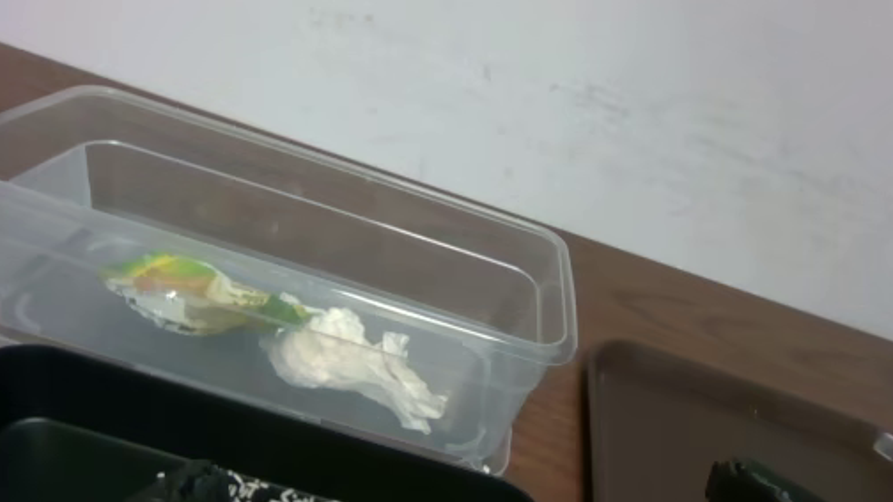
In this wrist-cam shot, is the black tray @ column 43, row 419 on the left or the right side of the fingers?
Left

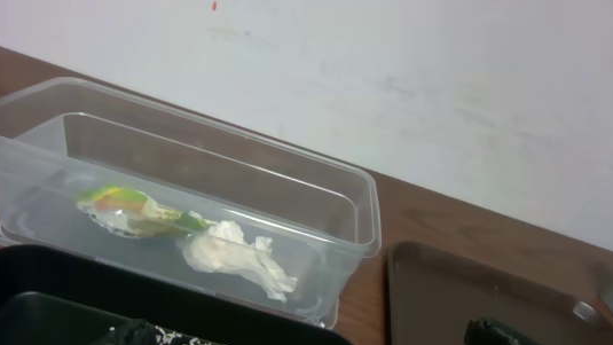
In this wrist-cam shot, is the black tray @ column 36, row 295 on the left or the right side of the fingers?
Left

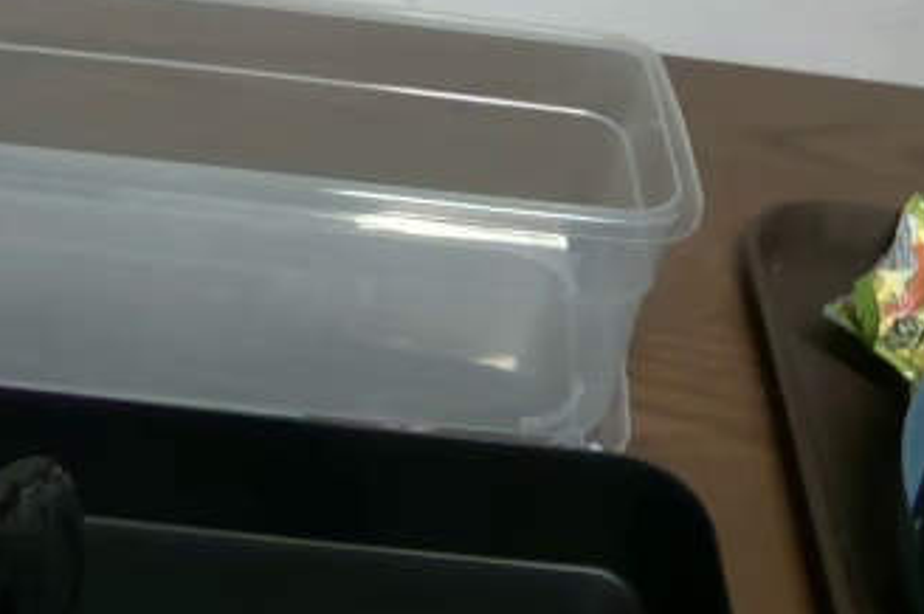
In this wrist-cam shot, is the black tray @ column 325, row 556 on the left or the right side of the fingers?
Left

